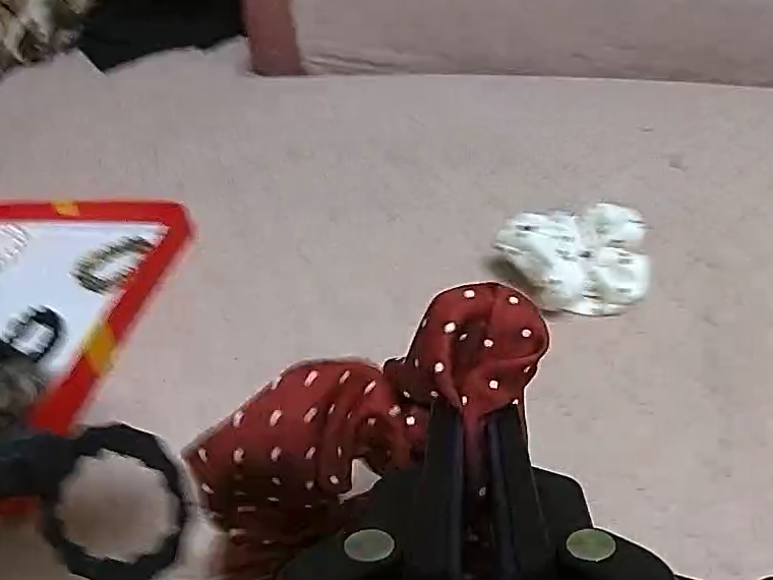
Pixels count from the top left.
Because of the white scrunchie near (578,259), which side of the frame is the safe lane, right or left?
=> left
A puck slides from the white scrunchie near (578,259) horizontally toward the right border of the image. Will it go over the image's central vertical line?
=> no
